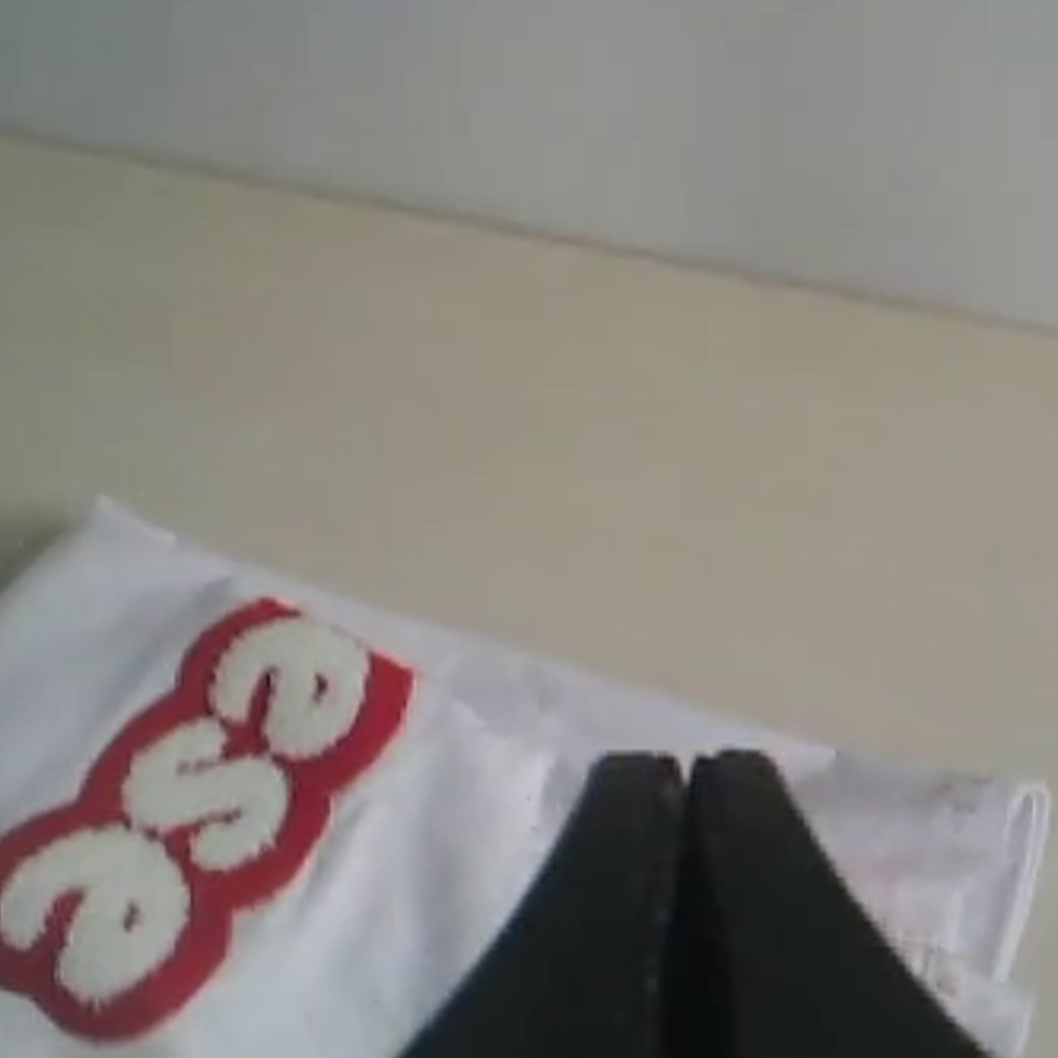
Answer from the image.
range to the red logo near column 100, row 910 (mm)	412
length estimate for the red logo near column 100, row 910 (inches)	5.0
